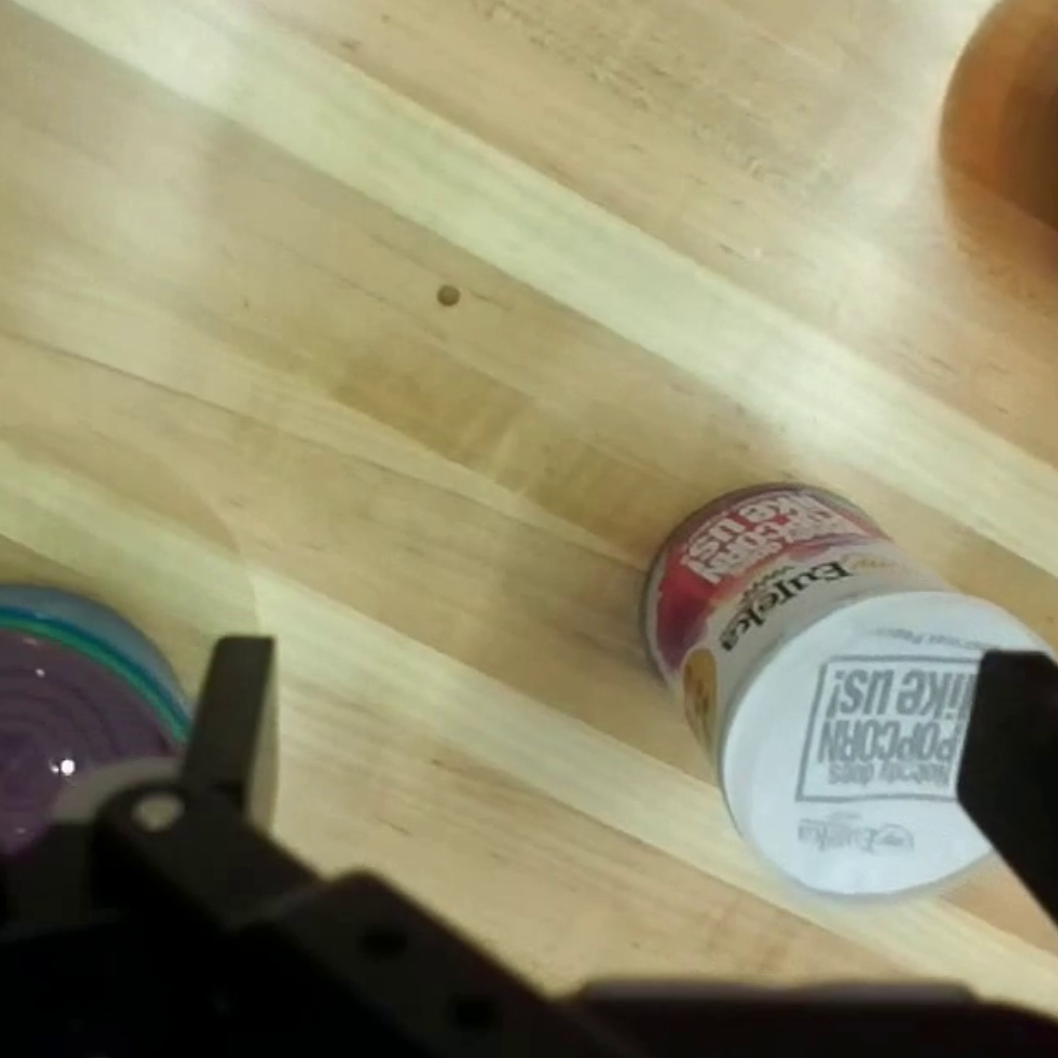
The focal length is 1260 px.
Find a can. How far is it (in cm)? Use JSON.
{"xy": [816, 642], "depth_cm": 27.4}
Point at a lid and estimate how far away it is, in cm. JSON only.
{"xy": [847, 719], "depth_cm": 28.1}
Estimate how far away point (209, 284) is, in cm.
33.7
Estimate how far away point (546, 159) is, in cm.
32.7
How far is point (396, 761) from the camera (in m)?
0.382
